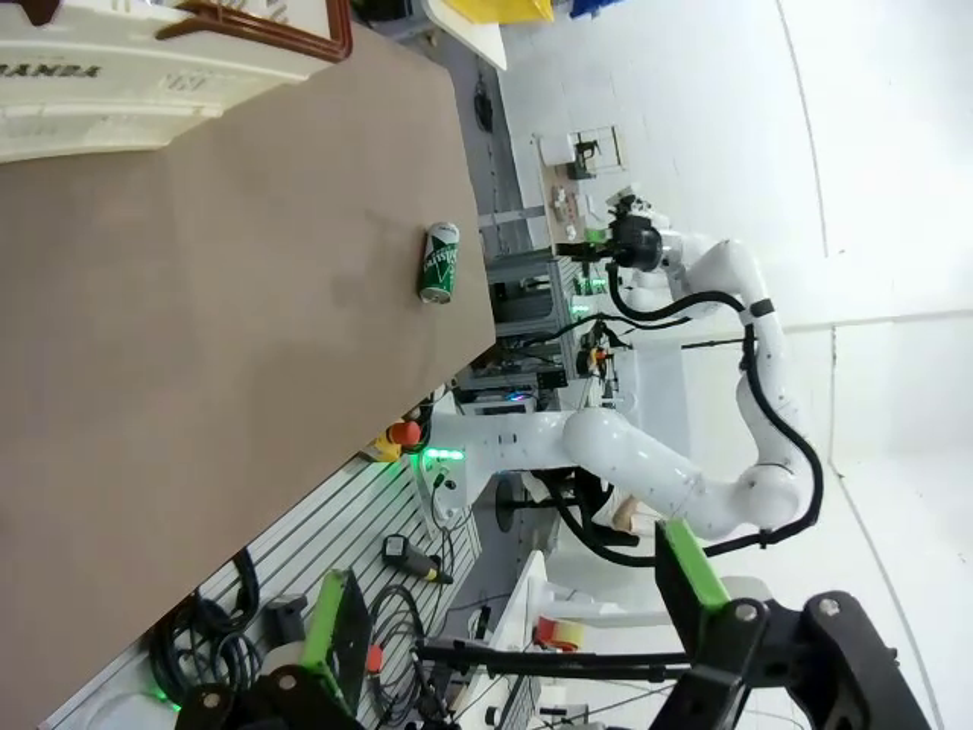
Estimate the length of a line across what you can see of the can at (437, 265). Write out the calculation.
True size: about 12.3 cm
Endpoints: (434, 301), (442, 223)
Apparent size = sqrt((442 - 434)^2 + (301 - 223)^2) = 78 px
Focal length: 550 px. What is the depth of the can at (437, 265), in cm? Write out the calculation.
Distance = focal length * true size / apparent size = 550 * 12.3 / 78 = 86.7 cm
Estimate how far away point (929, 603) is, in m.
2.578
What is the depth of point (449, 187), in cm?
95.2
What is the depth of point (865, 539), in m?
3.367
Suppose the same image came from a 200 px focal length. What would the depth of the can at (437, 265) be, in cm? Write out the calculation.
Distance = focal length * true size / apparent size = 200 * 12.3 / 78 = 31.5 cm
